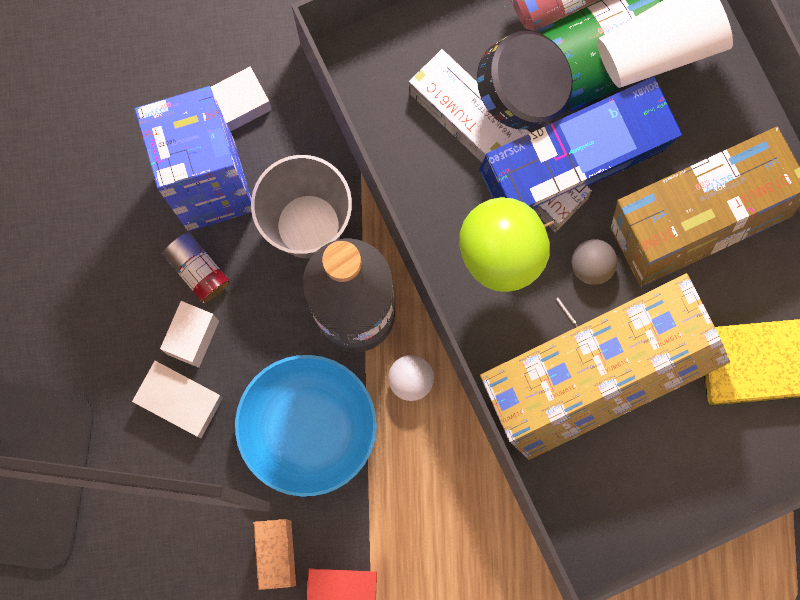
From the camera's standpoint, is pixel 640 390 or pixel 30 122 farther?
pixel 30 122

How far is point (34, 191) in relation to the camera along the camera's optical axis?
1.67 m

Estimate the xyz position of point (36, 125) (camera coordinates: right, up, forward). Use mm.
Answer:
(-354, 170, 1681)

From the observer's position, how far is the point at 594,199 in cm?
166.1

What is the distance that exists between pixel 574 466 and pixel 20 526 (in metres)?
0.52

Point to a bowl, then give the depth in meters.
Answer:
[305, 425], 1.632 meters

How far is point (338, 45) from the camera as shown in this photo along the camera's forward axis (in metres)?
1.69

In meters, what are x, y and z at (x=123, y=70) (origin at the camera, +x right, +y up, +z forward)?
(-0.270, 0.224, 1.689)

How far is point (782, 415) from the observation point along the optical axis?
1629 millimetres

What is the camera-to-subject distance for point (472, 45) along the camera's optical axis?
5.527 ft

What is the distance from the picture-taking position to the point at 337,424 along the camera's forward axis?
1.63 m

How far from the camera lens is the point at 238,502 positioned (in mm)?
1257

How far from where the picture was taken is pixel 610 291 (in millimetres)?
1648

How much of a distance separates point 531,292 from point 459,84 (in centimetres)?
20.9

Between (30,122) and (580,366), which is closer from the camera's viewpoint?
(580,366)

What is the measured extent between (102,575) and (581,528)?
45.0 centimetres

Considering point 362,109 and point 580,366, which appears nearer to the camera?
point 580,366

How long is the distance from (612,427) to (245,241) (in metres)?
0.39
